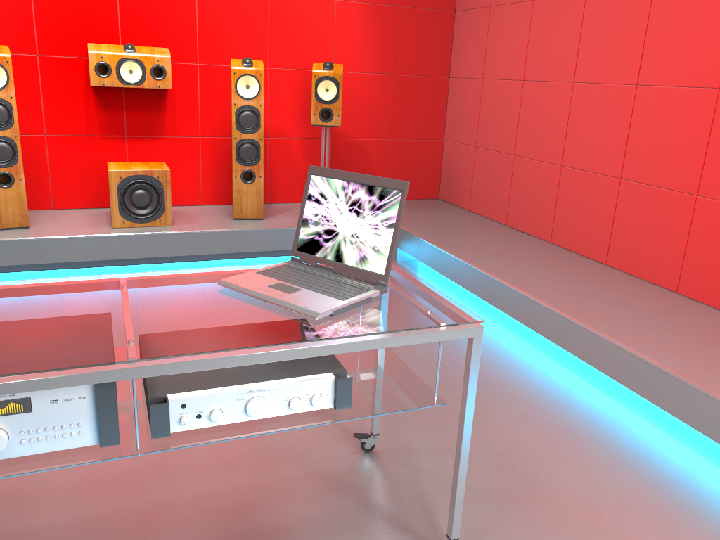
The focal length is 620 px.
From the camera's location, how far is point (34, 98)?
403cm

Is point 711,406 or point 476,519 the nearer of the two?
point 476,519

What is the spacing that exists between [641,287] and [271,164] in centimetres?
276

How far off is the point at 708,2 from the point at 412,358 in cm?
215

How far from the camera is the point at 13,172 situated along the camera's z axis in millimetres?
3629

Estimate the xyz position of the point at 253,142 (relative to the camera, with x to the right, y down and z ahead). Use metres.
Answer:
(-0.70, -0.84, 4.11)

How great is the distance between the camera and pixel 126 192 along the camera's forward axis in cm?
382

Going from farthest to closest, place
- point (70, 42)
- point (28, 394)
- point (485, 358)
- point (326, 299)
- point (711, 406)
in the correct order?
point (70, 42), point (485, 358), point (711, 406), point (326, 299), point (28, 394)

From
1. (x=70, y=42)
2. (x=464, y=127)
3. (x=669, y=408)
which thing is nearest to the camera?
(x=669, y=408)

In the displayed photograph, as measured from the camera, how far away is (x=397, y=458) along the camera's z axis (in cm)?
210

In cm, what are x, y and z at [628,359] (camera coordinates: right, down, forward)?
(105, 35, 245)

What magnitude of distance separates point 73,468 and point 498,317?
88.0 inches

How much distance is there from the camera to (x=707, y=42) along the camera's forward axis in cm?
292

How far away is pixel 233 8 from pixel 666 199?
3059 millimetres

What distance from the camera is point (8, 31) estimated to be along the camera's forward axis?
152 inches

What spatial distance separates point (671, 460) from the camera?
7.11 ft

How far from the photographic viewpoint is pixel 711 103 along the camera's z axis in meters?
2.92

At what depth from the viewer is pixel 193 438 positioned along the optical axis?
1.30 metres

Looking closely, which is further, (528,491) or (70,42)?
(70,42)

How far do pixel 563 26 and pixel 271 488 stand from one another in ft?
10.6

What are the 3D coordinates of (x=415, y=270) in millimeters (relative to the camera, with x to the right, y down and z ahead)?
(375, 2, 4182)

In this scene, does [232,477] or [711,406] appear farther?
[711,406]

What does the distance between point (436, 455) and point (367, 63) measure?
3468mm
